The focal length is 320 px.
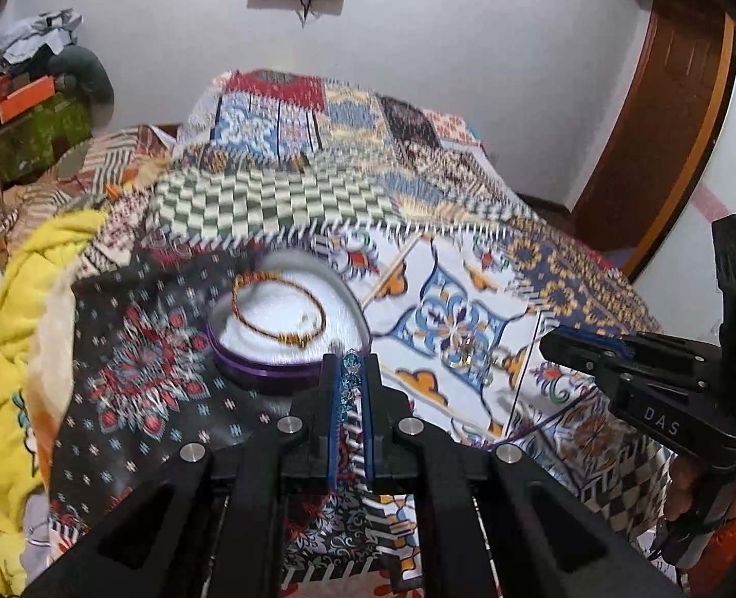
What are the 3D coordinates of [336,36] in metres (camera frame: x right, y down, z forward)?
(-0.123, -1.164, 1.039)

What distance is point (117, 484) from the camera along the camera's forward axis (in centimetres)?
11.1

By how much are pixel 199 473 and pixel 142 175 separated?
57.4 centimetres

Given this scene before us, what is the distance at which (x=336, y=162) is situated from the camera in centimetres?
46.9

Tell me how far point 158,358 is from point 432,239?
24.7 centimetres

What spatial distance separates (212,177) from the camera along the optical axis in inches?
11.59

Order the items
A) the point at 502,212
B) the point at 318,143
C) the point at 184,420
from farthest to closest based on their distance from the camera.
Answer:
the point at 318,143
the point at 502,212
the point at 184,420

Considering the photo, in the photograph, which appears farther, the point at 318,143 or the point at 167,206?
the point at 318,143

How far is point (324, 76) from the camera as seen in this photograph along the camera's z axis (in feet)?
3.907

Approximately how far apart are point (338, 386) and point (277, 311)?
0.115m

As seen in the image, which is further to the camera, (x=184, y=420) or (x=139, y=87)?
(x=139, y=87)

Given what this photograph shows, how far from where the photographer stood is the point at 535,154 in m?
1.687

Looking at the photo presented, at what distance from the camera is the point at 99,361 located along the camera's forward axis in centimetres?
15.8

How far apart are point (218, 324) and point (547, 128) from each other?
2127 millimetres

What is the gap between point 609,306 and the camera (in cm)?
26.1

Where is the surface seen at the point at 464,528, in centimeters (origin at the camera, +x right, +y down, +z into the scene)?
(1.9, 4.5, 4.7)

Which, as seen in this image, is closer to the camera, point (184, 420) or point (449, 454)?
point (449, 454)

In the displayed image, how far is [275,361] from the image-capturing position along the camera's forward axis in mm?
174

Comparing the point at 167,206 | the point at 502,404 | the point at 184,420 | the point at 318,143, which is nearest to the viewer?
the point at 184,420

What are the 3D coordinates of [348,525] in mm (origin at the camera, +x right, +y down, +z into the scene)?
(-8, 120, 135)

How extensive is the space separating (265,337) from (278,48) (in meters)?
1.452

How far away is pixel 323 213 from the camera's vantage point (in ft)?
0.910

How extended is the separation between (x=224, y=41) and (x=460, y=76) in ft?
3.793
